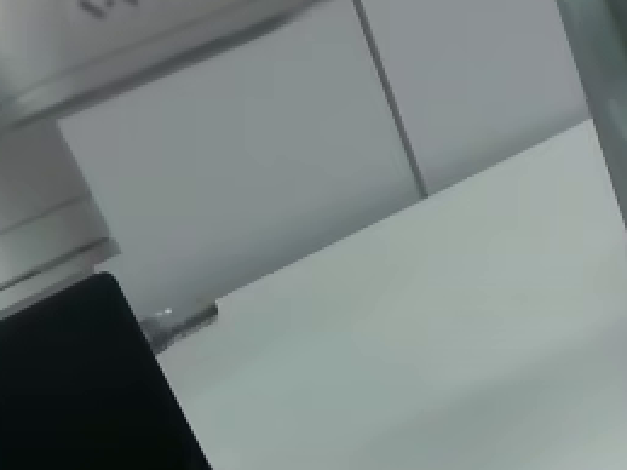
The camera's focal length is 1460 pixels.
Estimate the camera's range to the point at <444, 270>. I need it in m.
0.689 meters.

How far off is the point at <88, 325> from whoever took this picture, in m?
0.325 meters.

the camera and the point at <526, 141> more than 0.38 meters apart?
Yes.

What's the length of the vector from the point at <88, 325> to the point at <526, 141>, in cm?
49.0 centimeters.

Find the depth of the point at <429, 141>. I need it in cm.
76.7 centimeters.

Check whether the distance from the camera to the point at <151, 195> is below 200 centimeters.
Yes.

